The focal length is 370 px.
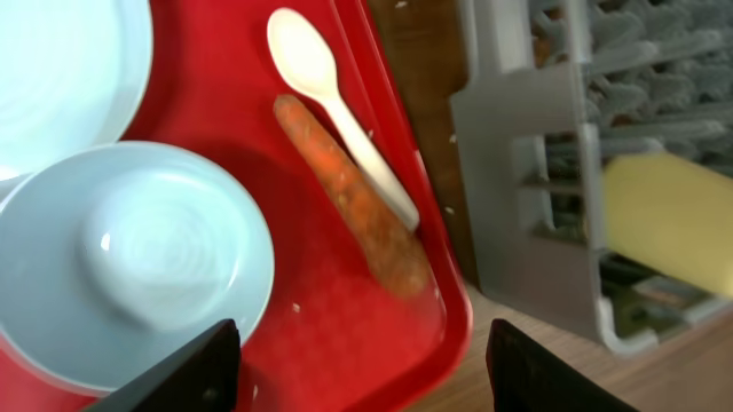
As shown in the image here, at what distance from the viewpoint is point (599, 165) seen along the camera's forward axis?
0.620 ft

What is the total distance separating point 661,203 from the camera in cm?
21.0

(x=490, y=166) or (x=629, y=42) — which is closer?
(x=490, y=166)

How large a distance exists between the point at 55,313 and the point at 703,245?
0.334m

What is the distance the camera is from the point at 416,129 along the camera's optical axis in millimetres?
259

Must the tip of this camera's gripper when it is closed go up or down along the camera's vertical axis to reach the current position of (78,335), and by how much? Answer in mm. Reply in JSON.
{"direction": "down", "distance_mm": 32}

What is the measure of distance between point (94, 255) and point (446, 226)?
22.2 cm

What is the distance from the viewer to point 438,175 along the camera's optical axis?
26.9 centimetres

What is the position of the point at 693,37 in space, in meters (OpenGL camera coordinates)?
(0.278, 0.145, -0.313)

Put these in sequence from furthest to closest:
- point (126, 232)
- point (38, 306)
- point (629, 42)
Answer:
point (629, 42)
point (126, 232)
point (38, 306)

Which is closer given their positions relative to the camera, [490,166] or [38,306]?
[38,306]

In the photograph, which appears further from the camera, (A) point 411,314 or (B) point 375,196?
(A) point 411,314

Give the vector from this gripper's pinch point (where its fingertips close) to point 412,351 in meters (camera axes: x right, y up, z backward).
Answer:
(0.035, -0.074, -0.181)

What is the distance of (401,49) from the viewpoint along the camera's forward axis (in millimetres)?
249

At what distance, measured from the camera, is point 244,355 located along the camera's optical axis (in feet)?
0.777

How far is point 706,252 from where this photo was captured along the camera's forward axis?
0.195 m

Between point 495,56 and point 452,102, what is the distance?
50mm

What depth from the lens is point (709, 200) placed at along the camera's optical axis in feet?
0.633

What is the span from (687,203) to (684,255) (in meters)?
0.029

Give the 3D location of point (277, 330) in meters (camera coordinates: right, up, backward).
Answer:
(-0.058, -0.080, -0.242)

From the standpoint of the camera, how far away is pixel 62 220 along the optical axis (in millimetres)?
184

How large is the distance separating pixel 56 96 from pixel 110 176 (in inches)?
1.85

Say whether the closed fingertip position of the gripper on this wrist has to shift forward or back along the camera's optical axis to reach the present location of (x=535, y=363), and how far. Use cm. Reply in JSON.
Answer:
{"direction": "back", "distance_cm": 2.5}

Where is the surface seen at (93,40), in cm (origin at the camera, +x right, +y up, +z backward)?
(-14.1, 8.6, -19.0)

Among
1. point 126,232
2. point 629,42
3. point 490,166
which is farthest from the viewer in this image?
point 629,42

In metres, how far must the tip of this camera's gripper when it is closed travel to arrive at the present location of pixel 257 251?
0.134

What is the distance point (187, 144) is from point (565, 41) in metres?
0.205
